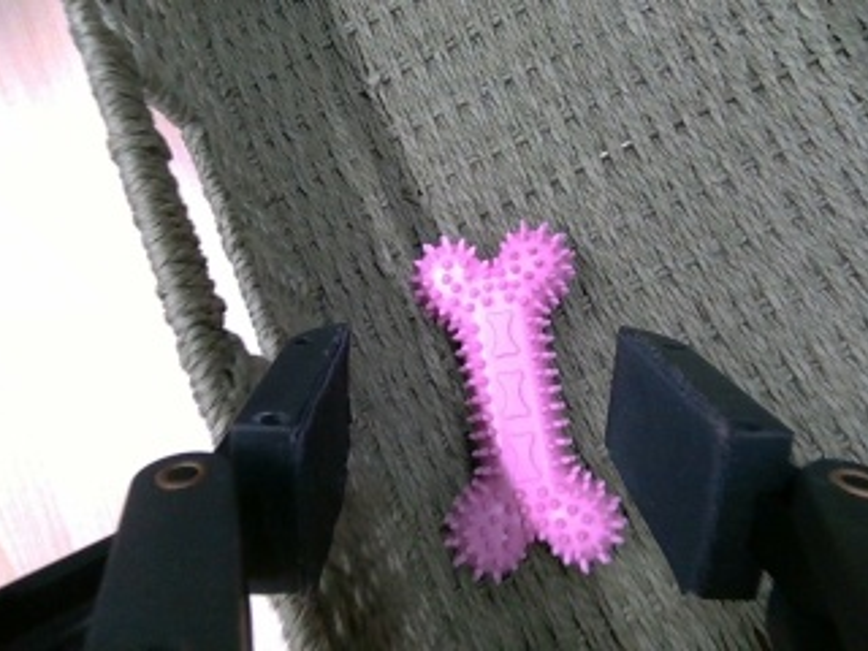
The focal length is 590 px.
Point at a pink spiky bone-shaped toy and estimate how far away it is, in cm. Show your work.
Position in the image: (533, 497)
Edges: (501, 250), (537, 538)
Span in the image = √((537 − 501)² + (538 − 250)²) = 290 px
Actual span ≈ 9.5 cm
Depth = focal length × actual span / span in the image = 590 × 9.5 / 290 = 19.3 cm
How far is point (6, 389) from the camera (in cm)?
26.2
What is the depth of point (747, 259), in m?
0.214
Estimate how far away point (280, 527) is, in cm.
7.4
